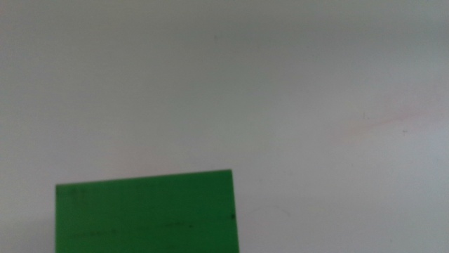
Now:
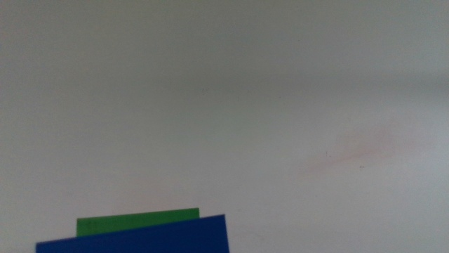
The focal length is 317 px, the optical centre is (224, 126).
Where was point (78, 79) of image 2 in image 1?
[48, 34]
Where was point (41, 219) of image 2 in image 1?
[8, 206]
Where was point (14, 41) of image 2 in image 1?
out of view
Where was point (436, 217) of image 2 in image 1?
out of view
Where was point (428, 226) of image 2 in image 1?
out of view
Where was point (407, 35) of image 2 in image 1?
out of view
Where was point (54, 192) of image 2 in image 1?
[22, 173]
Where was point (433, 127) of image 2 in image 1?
out of view
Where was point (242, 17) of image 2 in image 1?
out of view
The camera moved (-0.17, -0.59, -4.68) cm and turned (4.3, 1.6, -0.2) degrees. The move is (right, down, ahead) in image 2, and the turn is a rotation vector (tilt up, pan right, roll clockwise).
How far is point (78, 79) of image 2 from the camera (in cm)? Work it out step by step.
In image 1: (48, 34)
Lens distortion: small
Corrected for the turn = (48, 34) rotated by (-4.3, -1.6, 0.2) degrees = (40, 57)
Shift in x = 40 - 78 = -38 px
Pixels from centre = 40 - 224 = -184 px
Depth = (focal length * move right - pixels from centre * move ahead) / shift = (317 * (-0.17) - (-184) * (-4.68)) / (-38) = (-53.89 - 861.12) / (-38) = -915.01 / (-38) = 24.1 cm
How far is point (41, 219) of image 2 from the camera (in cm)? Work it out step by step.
In image 1: (8, 206)
Lens distortion: small
Corrected for the turn = (8, 206) rotated by (-4.3, -1.6, 0.2) degrees = (-11, 233)
Shift in x = -11 - 41 = -52 px
Pixels from centre = -11 - 224 = -235 px
Depth = (focal length * move right - pixels from centre * move ahead) / shift = (317 * (-0.17) - (-235) * (-4.68)) / (-52) = (-53.89 - 1099.8) / (-52) = -1153.69 / (-52) = 22.2 cm
